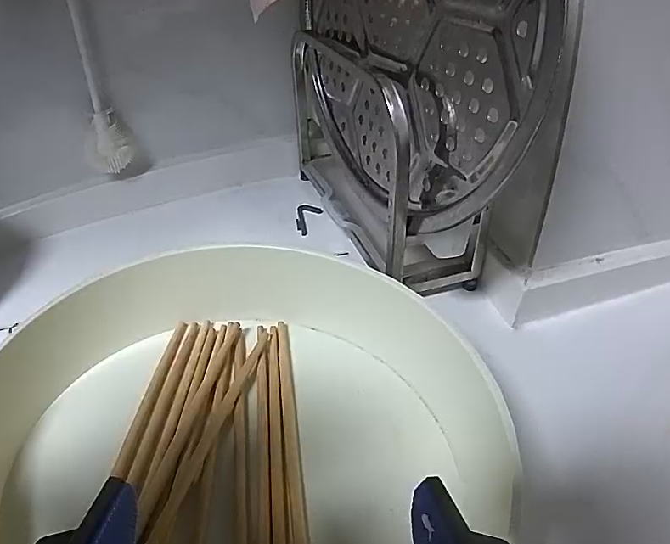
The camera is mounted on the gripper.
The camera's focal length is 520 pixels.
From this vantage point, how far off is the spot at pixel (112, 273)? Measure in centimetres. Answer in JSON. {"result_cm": 30.1}
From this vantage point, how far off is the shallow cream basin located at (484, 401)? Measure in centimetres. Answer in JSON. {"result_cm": 23.7}
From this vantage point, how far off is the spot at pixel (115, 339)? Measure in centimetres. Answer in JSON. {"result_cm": 31.7}
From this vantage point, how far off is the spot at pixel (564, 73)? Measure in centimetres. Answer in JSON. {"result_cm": 27.0}
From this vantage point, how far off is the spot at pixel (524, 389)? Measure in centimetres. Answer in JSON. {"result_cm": 32.9}
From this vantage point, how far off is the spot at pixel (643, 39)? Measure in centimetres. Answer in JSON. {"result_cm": 27.2}
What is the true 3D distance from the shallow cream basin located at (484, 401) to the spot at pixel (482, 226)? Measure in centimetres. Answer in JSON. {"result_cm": 17.5}
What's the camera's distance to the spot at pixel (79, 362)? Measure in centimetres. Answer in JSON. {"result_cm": 30.3}
